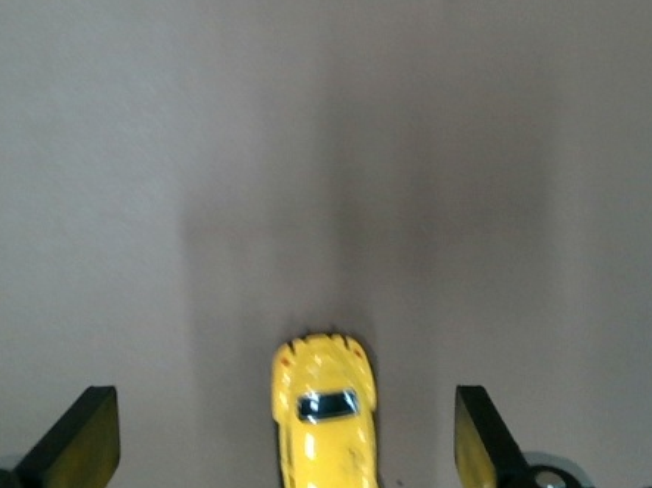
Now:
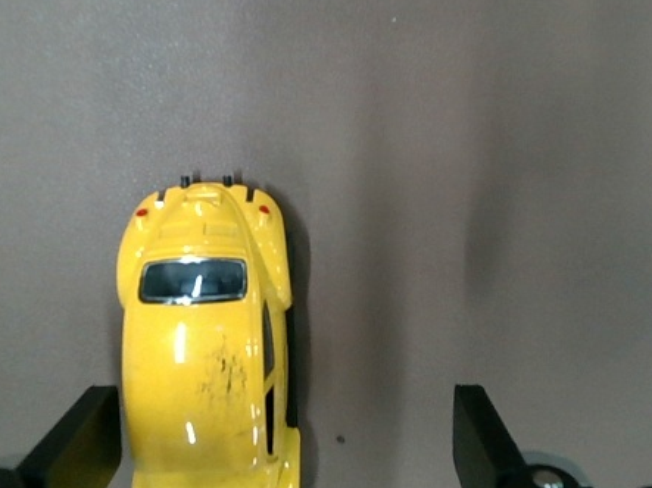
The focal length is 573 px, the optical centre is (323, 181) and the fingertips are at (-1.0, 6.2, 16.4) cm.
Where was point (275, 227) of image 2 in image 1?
[364, 362]
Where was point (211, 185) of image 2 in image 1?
[321, 339]
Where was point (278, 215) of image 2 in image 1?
[363, 353]
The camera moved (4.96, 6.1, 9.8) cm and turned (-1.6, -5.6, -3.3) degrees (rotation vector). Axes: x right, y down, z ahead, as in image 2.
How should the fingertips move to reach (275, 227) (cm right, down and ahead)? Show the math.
In image 1: (364, 362)
Lens distortion: small
Without the rotation = (364, 362) rotated by (1.6, 5.6, 3.3) degrees = (410, 350)
Parallax in x = 410 − 275 = 135 px
Pixels from centre = 410 − 323 = 87 px
Depth = (focal length × move right − pixels from centre × move ahead) / parallax = (573 × 4.96 − 87 × 9.8) / 135 = (2842.08 − 852.6) / 135 = 1989.48 / 135 = 14.7 cm
Right of the camera = (x − centre x) × depth / focal length = (275 − 323) × 14.7 / 573 = -1.2 cm
Down from the camera = (y − centre y) × depth / focal length = (227 − 181) × 14.7 / 573 = 1.2 cm
Offset = (right, down, depth) − fingertips = (-1.2, 1.2, 14.7) − (-1.0, 6.2, 16.4) = (-0.2, -5.0, -1.7) cm
Between the fingers? no
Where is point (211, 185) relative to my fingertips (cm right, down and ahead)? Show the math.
In image 1: (321, 339)
Lens distortion: small
Without the rotation = (321, 339) rotated by (1.6, 5.6, 3.3) degrees = (368, 324)
Parallax in x = 368 − 211 = 157 px
Pixels from centre = 368 − 323 = 45 px
Depth = (focal length × move right − pixels from centre × move ahead) / parallax = (573 × 4.96 − 45 × 9.8) / 157 = (2842.08 − 441) / 157 = 2401.08 / 157 = 15.3 cm
Right of the camera = (x − centre x) × depth / focal length = (211 − 323) × 15.3 / 573 = -3.0 cm
Down from the camera = (y − centre y) × depth / focal length = (185 − 181) × 15.3 / 573 = 0.1 cm
Offset = (right, down, depth) − fingertips = (-3.0, 0.1, 15.3) − (-1.0, 6.2, 16.4) = (-2.0, -6.1, -1.1) cm
Between the fingers? no
